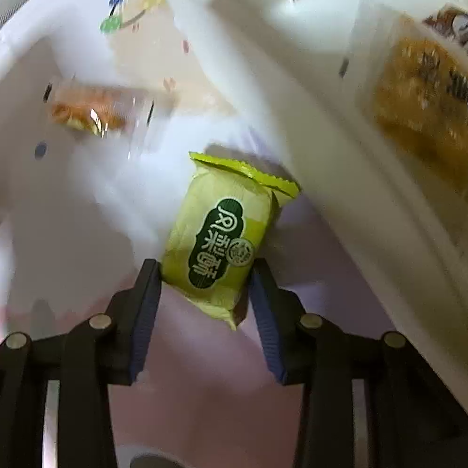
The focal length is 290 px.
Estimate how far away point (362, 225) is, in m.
0.081
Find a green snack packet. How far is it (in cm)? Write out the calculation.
Position in the image: (226, 235)
Edges: (187, 298), (248, 163)
Span in pixels = √((248 − 187)² + (298 − 163)²) = 148 px
True span ≈ 5.9 cm
Distance = focal length × true span ÷ span in pixels = 290 × 5.9 ÷ 148 = 11.6 cm
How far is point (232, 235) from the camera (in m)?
0.109
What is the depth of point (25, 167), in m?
0.166
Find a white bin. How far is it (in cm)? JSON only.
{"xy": [320, 131], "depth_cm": 6.5}
